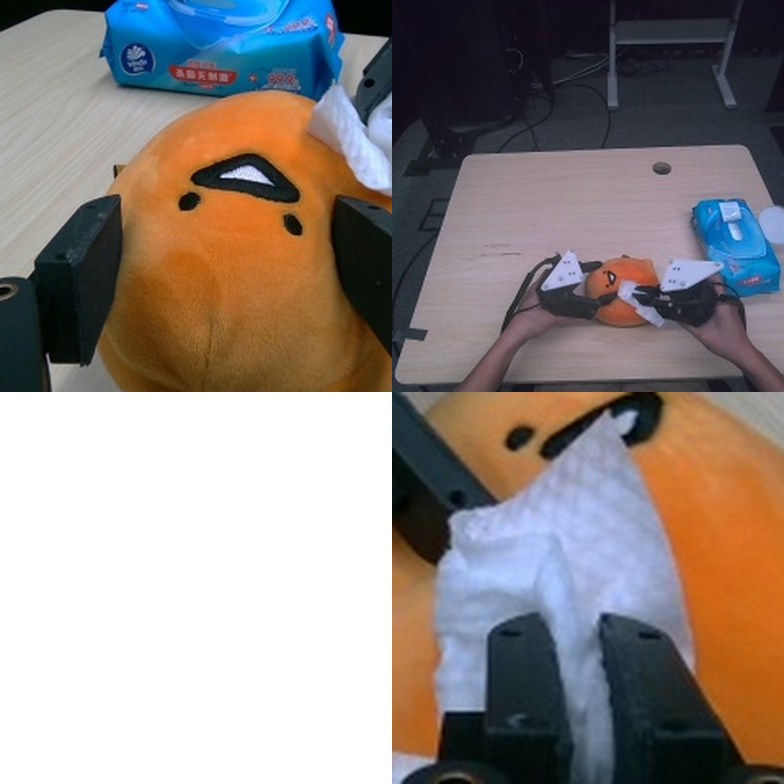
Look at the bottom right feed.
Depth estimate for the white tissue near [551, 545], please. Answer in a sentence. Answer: From the lens, the white tissue near [551, 545] is about 10.5 cm away.
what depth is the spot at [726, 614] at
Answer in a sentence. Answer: The distance from the camera to the spot at [726, 614] is 10.1 cm.
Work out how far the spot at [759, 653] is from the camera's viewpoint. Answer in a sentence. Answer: The camera sees the spot at [759, 653] at a depth of 9.9 cm.
